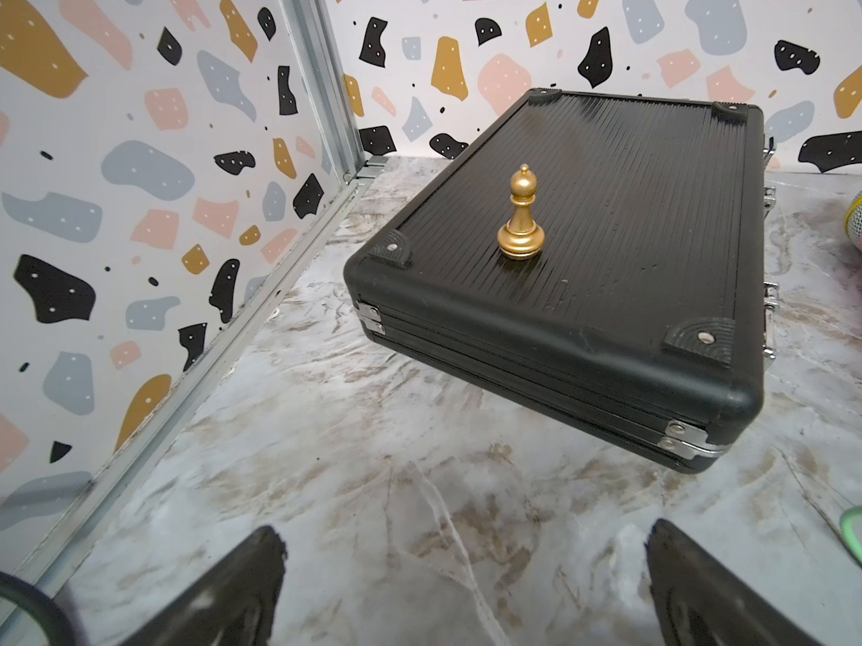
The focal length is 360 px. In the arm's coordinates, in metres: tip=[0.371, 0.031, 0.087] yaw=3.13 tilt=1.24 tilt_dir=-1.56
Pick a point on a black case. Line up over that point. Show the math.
Black case: at (570, 250)
Spot straight below the gripper: (476, 603)
Offset right in the image ≈ 0.056 m
Offset up in the image ≈ 0.136 m
Image right, in the arm's axes = (cos(yaw), sin(yaw)) = (cos(3.13), sin(3.13)) = (-1.000, 0.012)
Image up, in the arm's axes = (-sin(yaw), cos(yaw)) = (-0.012, -1.000)
Move = offset right * image right + offset up * image up = 0.056 * (-1.000, 0.012) + 0.136 * (-0.012, -1.000) = (-0.058, -0.135) m
New position = tip + move = (0.371, 0.031) + (-0.058, -0.135) = (0.313, -0.104) m
Length of the move = sqrt((-0.058)^2 + (-0.135)^2) = 0.147 m
Already lined up (within 0.02 m)? 0.147 >= 0.02, so no
